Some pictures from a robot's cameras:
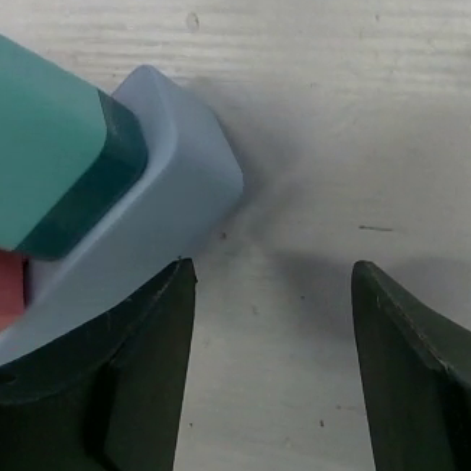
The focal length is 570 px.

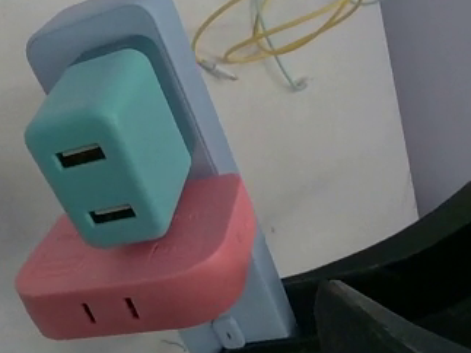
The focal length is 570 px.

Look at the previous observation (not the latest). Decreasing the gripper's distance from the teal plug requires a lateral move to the left.
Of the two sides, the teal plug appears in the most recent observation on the left.
